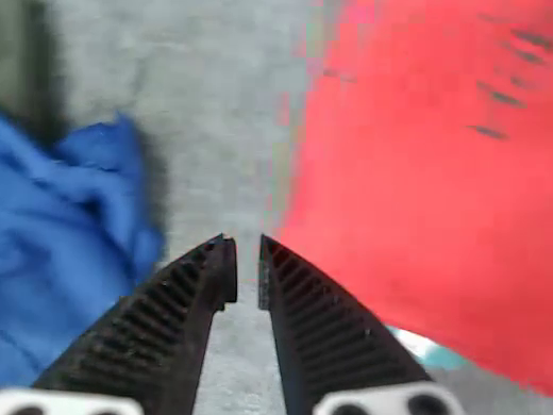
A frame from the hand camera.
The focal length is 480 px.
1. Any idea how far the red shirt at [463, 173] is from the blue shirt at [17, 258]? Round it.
Around 0.19 m
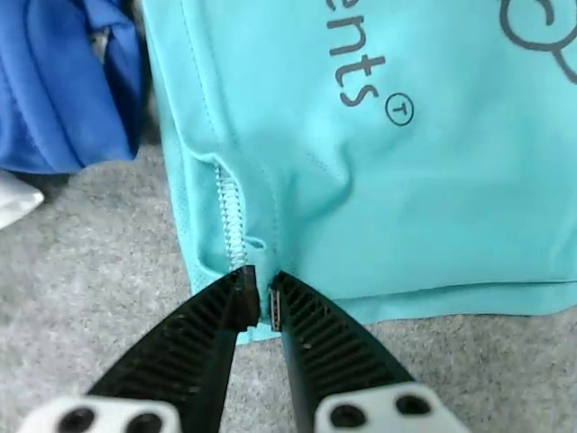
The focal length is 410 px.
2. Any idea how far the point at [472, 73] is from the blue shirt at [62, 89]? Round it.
Around 0.13 m
